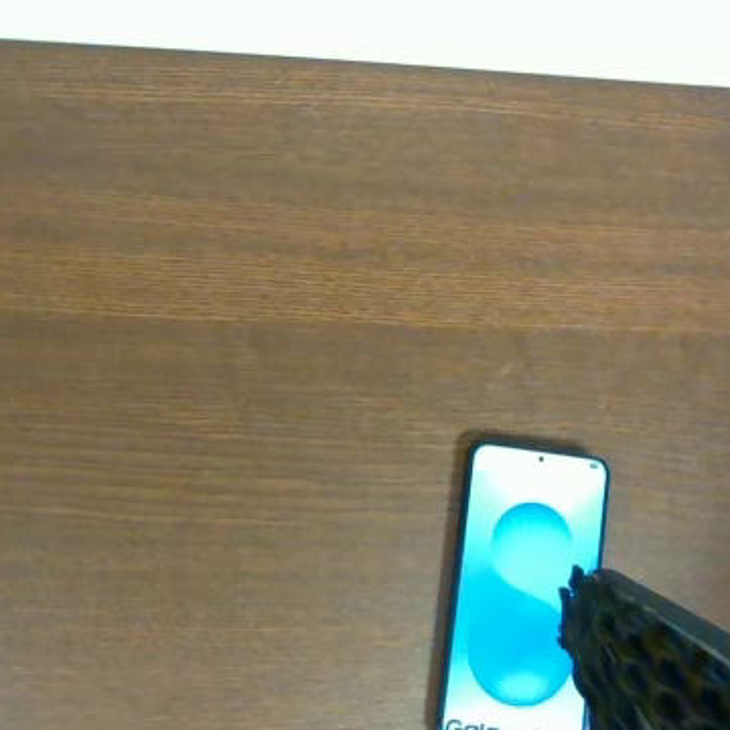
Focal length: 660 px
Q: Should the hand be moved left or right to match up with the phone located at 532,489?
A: The phone located at 532,489? right.
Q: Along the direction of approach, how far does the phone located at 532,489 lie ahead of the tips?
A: The phone located at 532,489 is 211 mm ahead.
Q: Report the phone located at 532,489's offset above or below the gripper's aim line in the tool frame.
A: It's 138 mm down in the gripper's frame.
